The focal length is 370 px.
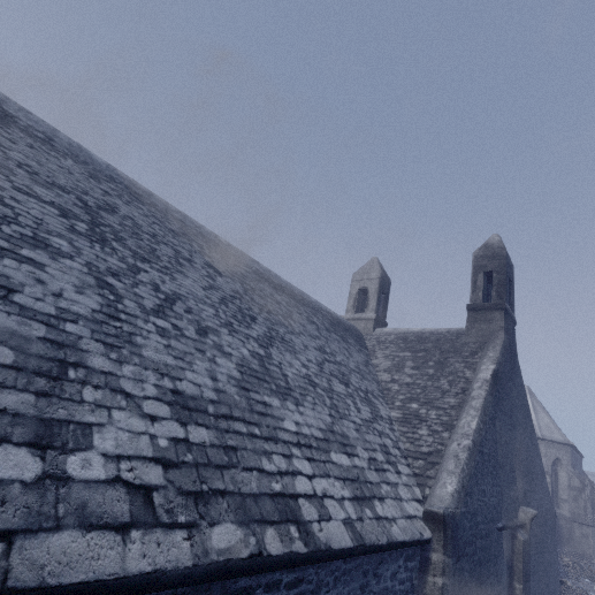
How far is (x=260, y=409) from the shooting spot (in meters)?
5.55

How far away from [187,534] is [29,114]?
355 inches

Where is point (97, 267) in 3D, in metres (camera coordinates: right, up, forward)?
(-2.81, 0.42, 5.29)

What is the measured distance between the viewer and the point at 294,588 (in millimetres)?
4105

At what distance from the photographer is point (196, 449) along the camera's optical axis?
4002 millimetres

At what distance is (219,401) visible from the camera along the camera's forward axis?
4955 mm

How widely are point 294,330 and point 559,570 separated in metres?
23.3

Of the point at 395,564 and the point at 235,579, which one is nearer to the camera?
the point at 235,579

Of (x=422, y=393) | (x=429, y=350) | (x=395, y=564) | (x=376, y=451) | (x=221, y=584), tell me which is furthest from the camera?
(x=429, y=350)

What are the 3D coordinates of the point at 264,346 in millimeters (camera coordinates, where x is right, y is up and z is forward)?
(-650, -993, 7419)

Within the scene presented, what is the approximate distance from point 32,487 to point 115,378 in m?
1.39

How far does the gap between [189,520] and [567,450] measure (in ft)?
116

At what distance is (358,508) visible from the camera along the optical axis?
5.43 m

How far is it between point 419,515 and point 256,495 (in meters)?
4.15

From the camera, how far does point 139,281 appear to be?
19.2 ft

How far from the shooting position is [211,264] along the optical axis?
9243 mm

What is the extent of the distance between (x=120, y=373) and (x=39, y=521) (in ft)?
5.52

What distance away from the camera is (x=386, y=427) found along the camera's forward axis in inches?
361

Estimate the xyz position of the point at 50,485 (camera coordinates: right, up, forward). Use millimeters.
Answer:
(-1759, -1339, 2724)

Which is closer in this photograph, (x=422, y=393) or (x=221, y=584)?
(x=221, y=584)

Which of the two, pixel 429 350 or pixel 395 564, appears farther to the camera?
pixel 429 350

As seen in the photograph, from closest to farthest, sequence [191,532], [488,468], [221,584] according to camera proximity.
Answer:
[191,532] < [221,584] < [488,468]

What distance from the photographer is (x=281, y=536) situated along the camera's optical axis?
390 cm
